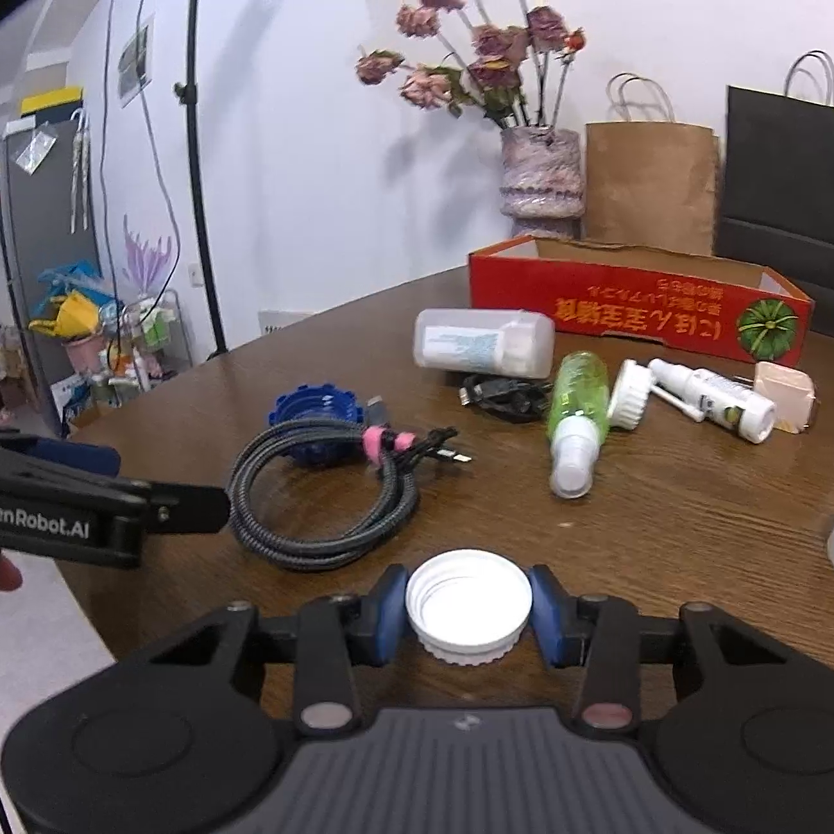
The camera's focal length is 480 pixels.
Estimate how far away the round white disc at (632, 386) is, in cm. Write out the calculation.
Physical size ≈ 3.8 cm
Edges: (619, 427), (640, 364)
Size in the image = √((640 − 619)² + (427 − 364)²) = 66 px
Distance from the camera = focal length × physical size / size in the image = 480 × 3.8 / 66 = 27.6 cm
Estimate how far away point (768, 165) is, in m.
0.442
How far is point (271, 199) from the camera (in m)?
1.052
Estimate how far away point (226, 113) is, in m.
0.971
